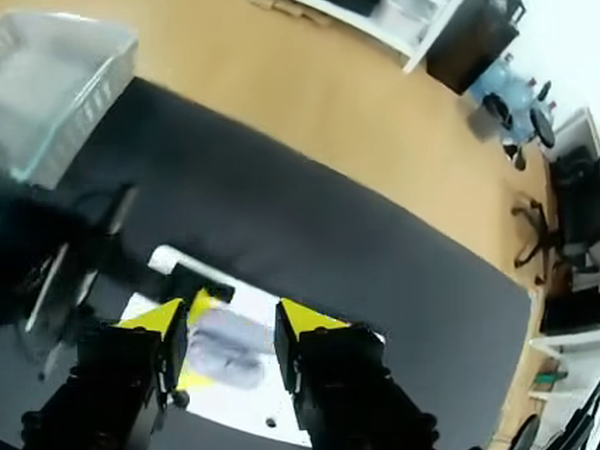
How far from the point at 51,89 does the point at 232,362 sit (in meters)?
0.475

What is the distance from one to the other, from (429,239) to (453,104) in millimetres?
1759

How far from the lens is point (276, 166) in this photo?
1.227 ft

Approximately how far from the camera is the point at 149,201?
314 mm

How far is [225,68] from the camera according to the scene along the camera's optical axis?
4.179 feet

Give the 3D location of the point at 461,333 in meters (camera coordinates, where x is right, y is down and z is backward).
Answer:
(0.262, 0.173, -0.398)

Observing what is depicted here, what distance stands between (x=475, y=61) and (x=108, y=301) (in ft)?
7.020

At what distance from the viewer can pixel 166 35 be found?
4.028ft

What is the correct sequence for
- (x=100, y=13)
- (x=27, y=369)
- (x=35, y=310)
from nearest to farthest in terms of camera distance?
(x=35, y=310) → (x=27, y=369) → (x=100, y=13)

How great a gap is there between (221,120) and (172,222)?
0.154 metres

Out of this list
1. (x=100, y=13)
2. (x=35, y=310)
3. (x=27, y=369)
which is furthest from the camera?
(x=100, y=13)

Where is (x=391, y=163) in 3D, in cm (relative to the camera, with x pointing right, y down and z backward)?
(45.8, -28.8, -140.3)

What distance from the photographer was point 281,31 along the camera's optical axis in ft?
4.736

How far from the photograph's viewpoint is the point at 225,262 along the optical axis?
1.066 ft

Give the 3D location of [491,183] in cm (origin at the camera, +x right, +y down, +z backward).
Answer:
(125.9, -22.5, -163.0)

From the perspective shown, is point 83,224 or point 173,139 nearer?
point 83,224

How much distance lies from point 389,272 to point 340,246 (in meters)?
0.080

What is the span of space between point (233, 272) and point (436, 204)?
1362mm

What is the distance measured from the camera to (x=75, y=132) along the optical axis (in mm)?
268

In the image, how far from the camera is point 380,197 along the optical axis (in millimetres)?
409

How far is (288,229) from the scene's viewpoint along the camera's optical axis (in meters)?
0.357

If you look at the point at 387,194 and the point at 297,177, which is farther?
the point at 387,194

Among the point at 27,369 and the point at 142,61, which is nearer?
the point at 27,369
